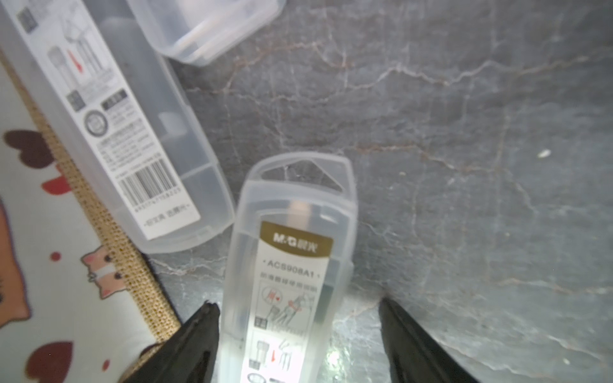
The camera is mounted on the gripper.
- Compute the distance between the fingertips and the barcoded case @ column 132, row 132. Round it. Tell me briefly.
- That's about 9cm.
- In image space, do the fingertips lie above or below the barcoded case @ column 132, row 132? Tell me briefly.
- The fingertips appear below the barcoded case @ column 132, row 132 in the camera image.
